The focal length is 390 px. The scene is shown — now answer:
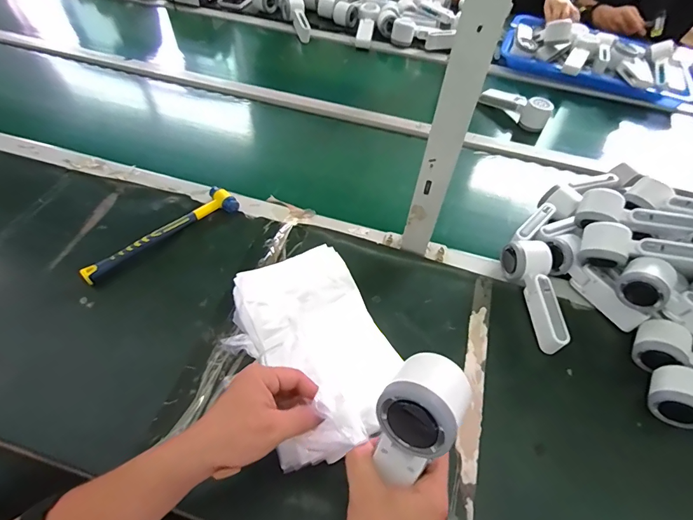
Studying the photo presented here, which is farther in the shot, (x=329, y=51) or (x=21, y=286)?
(x=329, y=51)

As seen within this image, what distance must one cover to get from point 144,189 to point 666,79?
1198mm

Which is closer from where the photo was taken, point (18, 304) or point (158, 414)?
point (158, 414)

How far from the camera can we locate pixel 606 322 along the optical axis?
0.58 m

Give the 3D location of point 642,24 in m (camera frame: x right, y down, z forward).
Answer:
(0.879, -0.699, 1.169)

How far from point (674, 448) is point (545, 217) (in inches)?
13.73

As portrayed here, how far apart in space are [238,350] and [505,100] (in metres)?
0.80

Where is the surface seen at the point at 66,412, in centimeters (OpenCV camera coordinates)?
(-32.9, 17.9, 46.3)

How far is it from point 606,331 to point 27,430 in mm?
756

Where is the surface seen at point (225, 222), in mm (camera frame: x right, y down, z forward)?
(-197, -61, 641)

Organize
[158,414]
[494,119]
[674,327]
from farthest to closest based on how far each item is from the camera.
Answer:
[494,119]
[674,327]
[158,414]

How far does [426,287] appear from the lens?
0.58 m

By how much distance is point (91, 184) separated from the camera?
674mm

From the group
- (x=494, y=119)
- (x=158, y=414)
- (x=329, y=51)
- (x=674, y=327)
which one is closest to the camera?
(x=158, y=414)

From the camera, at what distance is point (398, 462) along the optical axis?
31.7 cm

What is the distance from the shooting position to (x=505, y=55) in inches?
40.78

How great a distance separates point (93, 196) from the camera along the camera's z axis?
0.66 m

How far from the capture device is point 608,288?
56.0cm

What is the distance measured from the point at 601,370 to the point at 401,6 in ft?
3.54

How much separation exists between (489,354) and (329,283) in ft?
0.77

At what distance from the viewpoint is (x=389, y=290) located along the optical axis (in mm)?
572

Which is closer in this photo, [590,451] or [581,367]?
[590,451]

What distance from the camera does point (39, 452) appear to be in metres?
0.44
